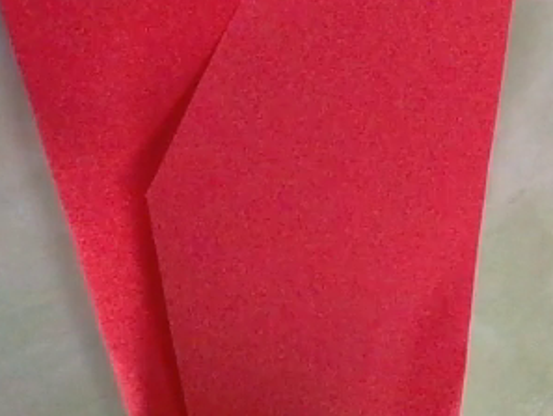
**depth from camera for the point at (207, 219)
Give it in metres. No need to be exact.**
around 0.08 m

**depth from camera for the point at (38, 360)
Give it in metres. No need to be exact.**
around 0.08 m

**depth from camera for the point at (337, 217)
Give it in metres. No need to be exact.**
around 0.09 m

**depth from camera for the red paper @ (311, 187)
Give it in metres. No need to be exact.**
around 0.09 m

